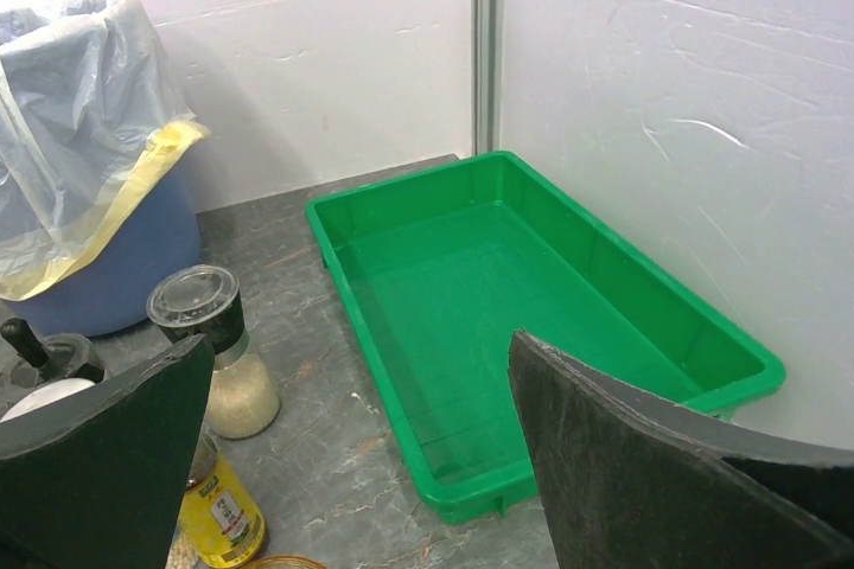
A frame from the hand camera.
If a left-to-right scan line sweeps across the photo, does it pass the gripper after or before the jar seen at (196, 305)?
=> After
Pushed sideways the short way to the frame's border, which border does the jar hit, left or right?
=> Left
